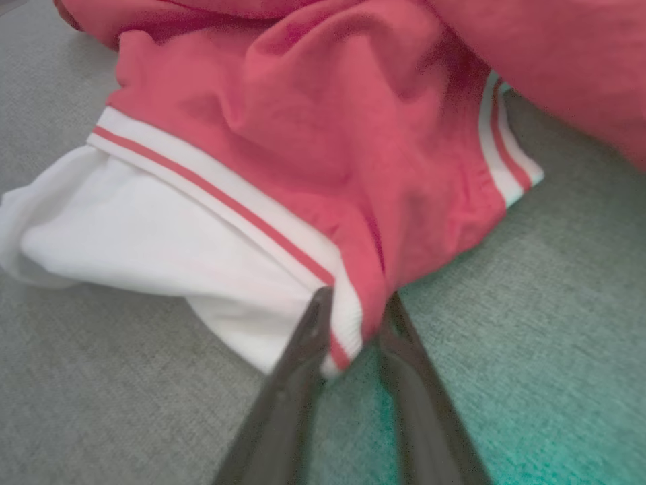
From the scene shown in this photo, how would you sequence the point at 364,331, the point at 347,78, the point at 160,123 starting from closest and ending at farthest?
the point at 364,331 → the point at 347,78 → the point at 160,123

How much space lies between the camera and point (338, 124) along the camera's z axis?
0.10 m

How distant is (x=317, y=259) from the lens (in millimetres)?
101

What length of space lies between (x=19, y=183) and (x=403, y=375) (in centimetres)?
19.5

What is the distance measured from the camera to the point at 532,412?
2.93 inches

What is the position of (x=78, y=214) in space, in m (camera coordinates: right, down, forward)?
(-0.085, -0.010, 0.122)

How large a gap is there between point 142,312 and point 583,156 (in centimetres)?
16.1

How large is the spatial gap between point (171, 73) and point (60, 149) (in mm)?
71

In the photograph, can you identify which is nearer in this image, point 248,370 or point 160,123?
point 248,370

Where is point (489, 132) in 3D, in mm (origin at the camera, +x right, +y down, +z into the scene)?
(57, -37, 111)

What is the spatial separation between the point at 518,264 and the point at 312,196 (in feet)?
0.22

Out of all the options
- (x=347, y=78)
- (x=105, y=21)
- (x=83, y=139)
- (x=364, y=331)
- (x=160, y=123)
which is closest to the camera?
(x=364, y=331)

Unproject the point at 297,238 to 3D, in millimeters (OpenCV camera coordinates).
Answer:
(-8, -1, 106)

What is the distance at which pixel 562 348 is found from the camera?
0.08 m

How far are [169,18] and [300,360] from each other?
0.665ft

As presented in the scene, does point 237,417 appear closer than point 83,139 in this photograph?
Yes

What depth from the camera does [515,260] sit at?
0.313ft

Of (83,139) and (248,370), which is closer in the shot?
(248,370)

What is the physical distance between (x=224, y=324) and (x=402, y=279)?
0.05 metres

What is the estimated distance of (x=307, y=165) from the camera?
10.9 centimetres

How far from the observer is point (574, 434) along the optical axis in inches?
2.77

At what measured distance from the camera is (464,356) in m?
0.08

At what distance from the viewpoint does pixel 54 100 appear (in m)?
0.20
